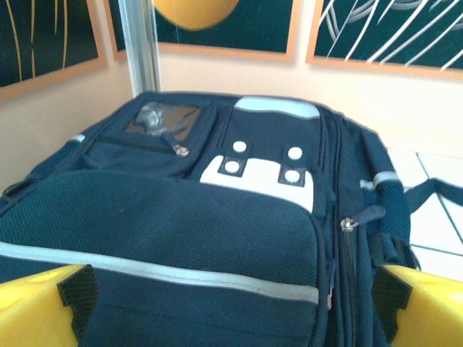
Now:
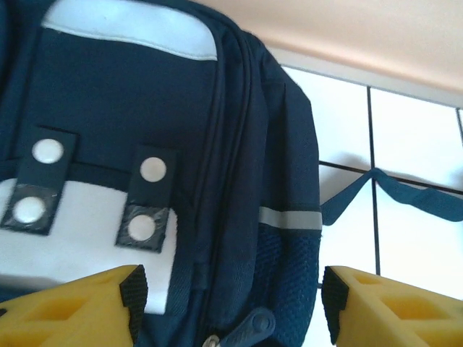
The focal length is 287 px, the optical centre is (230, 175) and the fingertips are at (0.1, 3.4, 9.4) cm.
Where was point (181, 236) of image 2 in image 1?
[315, 180]
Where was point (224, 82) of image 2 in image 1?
[325, 125]
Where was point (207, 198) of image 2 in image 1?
[327, 166]
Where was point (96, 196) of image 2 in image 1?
[265, 163]
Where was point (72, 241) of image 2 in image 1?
[254, 179]
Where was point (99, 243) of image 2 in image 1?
[269, 181]
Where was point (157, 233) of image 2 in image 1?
[301, 178]
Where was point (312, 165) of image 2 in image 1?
[385, 157]
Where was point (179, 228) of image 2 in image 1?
[313, 177]
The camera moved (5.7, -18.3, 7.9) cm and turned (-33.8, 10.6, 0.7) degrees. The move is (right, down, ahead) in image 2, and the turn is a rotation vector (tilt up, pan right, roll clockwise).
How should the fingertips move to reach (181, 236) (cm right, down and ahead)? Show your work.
Same point in image 1: (315, 180)
Lens distortion: small
Without the rotation = (315, 180) rotated by (33.8, -10.6, -0.7) degrees = (267, -8)
Disparity in y = -8 − 236 = -244 px
Pixels from centre = -8 − 175 = -183 px
Depth = (focal length × move down − pixels from centre × move ahead) ÷ disparity = (287 × (-18.3) − (-183) × 7.9) ÷ (-244) = (-5252.1 − (-1445.7)) ÷ (-244) = -3806.4 ÷ (-244) = 15.6 cm
Right of the camera = (x − centre x) × depth ÷ focal length = (181 − 230) × 15.6 ÷ 287 = -2.7 cm
Down from the camera = (y − centre y) × depth ÷ focal length = (236 − 175) × 15.6 ÷ 287 = 3.3 cm
Offset = (right, down, depth) − fingertips = (-2.7, 3.3, 15.6) − (0.1, 3.4, 9.4) = (-2.8, -0.1, 6.2) cm
Would closing now pinch that exact spot? no
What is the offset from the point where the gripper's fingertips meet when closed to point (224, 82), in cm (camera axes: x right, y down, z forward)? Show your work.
Same point in image 1: (325, 125)
Lens distortion: small
Without the rotation = (325, 125) rotated by (33.8, -10.6, -0.7) degrees = (288, -91)
Disparity in y = -91 − 82 = -173 px
Pixels from centre = -91 − 175 = -266 px
Depth = (focal length × move down − pixels from centre × move ahead) ÷ disparity = (287 × (-18.3) − (-266) × 7.9) ÷ (-173) = (-5252.1 − (-2101.4)) ÷ (-173) = -3150.7 ÷ (-173) = 18.2 cm
Right of the camera = (x − centre x) × depth ÷ focal length = (224 − 230) × 18.2 ÷ 287 = -0.4 cm
Down from the camera = (y − centre y) × depth ÷ focal length = (82 − 175) × 18.2 ÷ 287 = -5.9 cm
Offset = (right, down, depth) − fingertips = (-0.4, -5.9, 18.2) − (0.1, 3.4, 9.4) = (-0.5, -9.3, 8.8) cm
Would closing now pinch that exact spot? no
